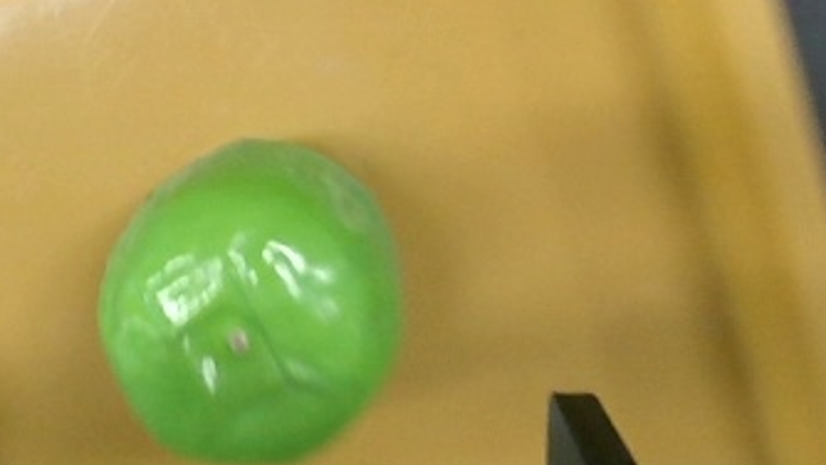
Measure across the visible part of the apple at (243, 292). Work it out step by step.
Physical size ≈ 6.3 cm
Endpoints: (168, 184), (341, 431)
Size in pixels = √((341 - 168)² + (431 - 184)²) = 302 px
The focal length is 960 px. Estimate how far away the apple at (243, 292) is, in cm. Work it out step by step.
Distance from the camera = focal length · physical size / size in pixels = 960 · 6.3 / 302 = 20.0 cm
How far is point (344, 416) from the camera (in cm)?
19.8
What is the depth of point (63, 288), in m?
0.267
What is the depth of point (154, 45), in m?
0.265
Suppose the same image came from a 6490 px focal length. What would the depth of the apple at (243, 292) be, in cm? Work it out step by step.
Distance from the camera = focal length · physical size / size in pixels = 6490 · 6.3 / 302 = 135.4 cm
